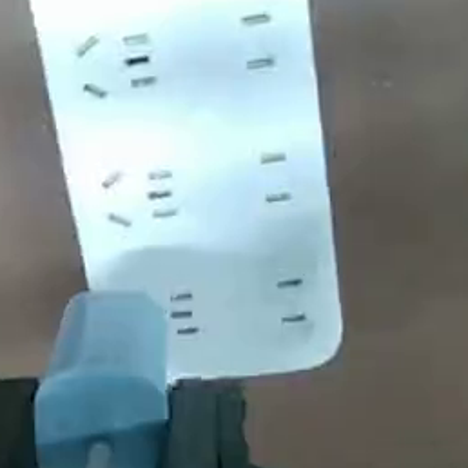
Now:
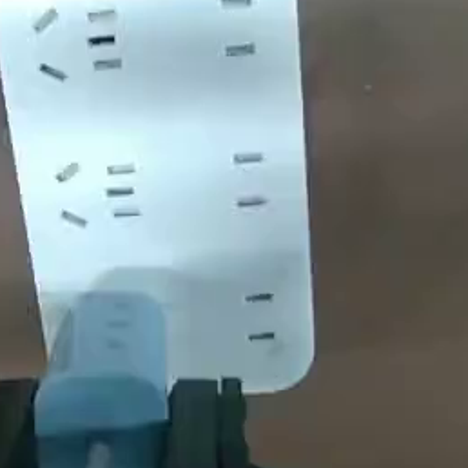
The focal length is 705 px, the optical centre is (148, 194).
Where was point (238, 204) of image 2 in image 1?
[266, 199]
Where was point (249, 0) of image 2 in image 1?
[267, 19]
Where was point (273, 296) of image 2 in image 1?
[301, 282]
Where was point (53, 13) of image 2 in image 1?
[93, 40]
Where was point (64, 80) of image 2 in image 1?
[105, 97]
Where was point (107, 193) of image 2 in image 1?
[149, 196]
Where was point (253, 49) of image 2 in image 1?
[272, 62]
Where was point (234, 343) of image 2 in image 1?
[268, 326]
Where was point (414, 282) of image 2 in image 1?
[431, 264]
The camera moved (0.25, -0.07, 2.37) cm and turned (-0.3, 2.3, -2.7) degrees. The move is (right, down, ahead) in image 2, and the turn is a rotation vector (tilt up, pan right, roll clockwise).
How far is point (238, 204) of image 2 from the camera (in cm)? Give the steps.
In image 1: (266, 199)
Lens distortion: small
Corrected for the turn = (266, 199) rotated by (0.3, -2.3, 2.7) degrees = (237, 200)
Shift in y = 200 - 204 = -4 px, too small to triangulate
Depth by eye ≈ 19.5 cm
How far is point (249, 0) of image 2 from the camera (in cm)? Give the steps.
In image 1: (267, 19)
Lens distortion: small
Corrected for the turn = (267, 19) rotated by (0.3, -2.3, 2.7) degrees = (246, 21)
Shift in y = 21 - 0 = 21 px
Pixels from centre = 21 - 194 = -173 px
Depth = (focal length · move down - pixels from centre · move ahead) / shift = (705 · (-0.07) - (-173) · 2.37) / 21 = (-49.35 - (-410.01)) / 21 = 360.66 / 21 = 17.2 cm
